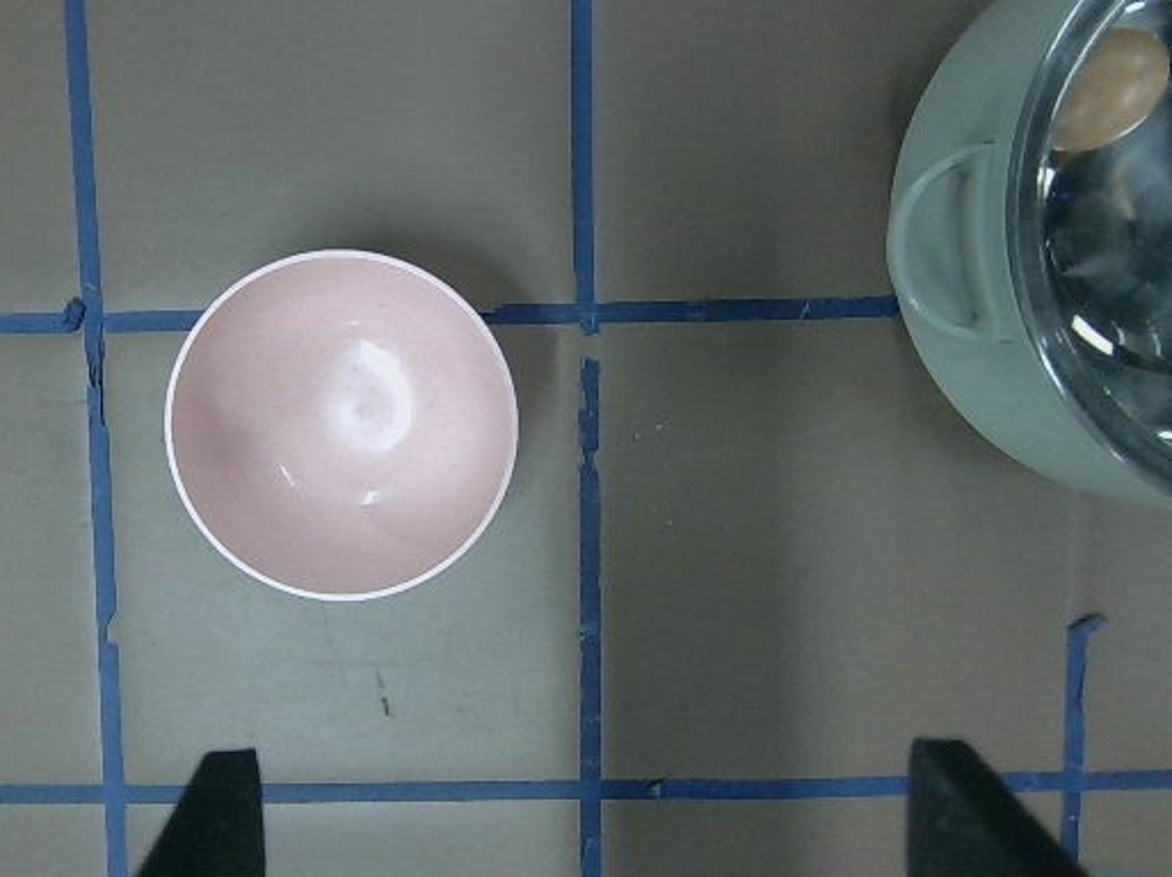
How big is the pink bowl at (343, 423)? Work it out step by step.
Real size ≈ 14.7 cm
Edge pixels: (165, 425), (517, 425)
Apparent size = 517 - 165 = 352 px
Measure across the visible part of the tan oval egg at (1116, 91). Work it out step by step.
Real size ≈ 5.1 cm
Edge pixels: (1085, 150), (1147, 33)
Apparent size = sqrt((1147 - 1085)^2 + (150 - 33)^2) = 132 px
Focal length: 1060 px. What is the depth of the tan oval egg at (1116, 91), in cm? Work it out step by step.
Distance from the camera = focal length * real size / apparent size = 1060 * 5.1 / 132 = 41.0 cm
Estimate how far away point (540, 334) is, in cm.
51.0
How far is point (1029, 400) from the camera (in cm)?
40.4
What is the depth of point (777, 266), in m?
0.506
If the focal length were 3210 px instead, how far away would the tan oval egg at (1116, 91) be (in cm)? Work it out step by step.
Distance from the camera = focal length * real size / apparent size = 3210 * 5.1 / 132 = 124.0 cm
